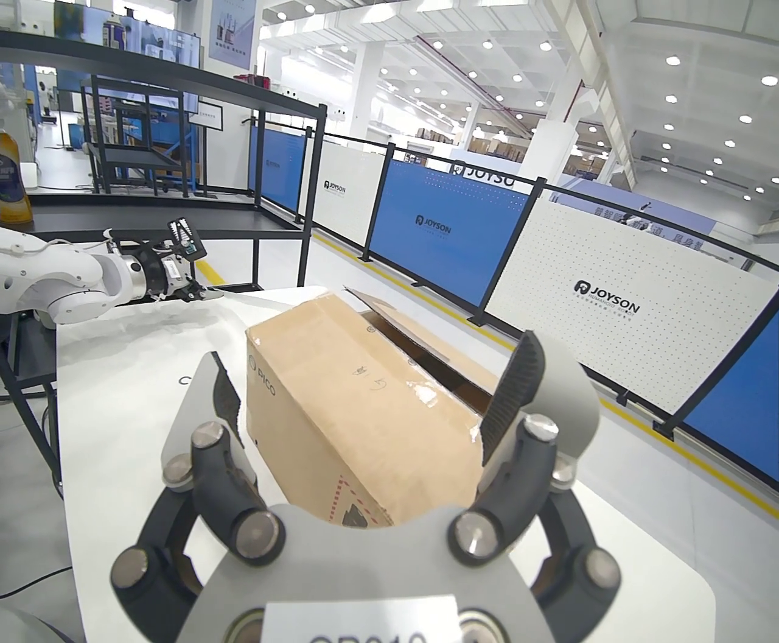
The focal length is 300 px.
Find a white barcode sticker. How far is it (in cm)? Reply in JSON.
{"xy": [428, 619], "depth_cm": 4.6}
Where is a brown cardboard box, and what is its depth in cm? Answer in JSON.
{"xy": [358, 425], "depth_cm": 24.6}
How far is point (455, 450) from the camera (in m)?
0.24
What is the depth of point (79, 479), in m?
0.30
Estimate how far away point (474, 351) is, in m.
2.08
